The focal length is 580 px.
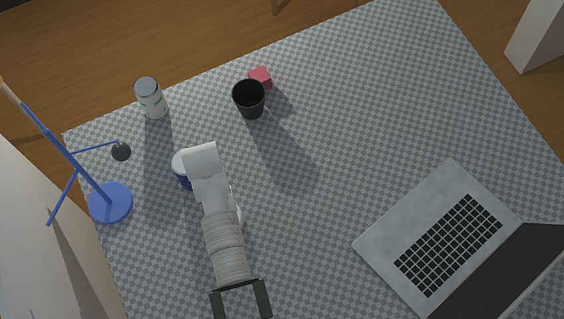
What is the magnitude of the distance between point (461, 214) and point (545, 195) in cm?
22.3

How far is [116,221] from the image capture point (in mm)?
1454

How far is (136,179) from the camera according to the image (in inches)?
59.52

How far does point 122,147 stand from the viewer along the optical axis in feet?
4.065

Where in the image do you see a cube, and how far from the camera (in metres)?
(261,76), 1.568 metres

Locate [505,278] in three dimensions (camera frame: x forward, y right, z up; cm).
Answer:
(123.5, 47.7, -25.4)

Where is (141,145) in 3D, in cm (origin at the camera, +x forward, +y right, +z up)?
(155.3, -37.7, 3.7)

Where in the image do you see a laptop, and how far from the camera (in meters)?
(459, 248), 1.383 meters

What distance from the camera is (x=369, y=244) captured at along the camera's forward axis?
1.399 meters

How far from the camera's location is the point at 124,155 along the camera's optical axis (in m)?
1.241

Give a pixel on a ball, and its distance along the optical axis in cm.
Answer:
(121, 151), 123.7 cm

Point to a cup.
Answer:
(249, 98)

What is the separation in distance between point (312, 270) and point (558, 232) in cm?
55.3

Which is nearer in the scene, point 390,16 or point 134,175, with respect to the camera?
point 134,175

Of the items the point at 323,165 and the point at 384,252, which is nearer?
the point at 384,252

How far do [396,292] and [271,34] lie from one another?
1.693 meters

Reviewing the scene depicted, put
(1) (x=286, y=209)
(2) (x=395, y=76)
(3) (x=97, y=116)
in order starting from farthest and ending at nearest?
1. (3) (x=97, y=116)
2. (2) (x=395, y=76)
3. (1) (x=286, y=209)

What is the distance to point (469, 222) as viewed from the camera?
4.623 feet

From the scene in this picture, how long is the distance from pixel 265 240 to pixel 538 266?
2.023 ft

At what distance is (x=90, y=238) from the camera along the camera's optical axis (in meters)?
1.950

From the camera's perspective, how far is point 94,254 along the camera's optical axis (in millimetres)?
1898
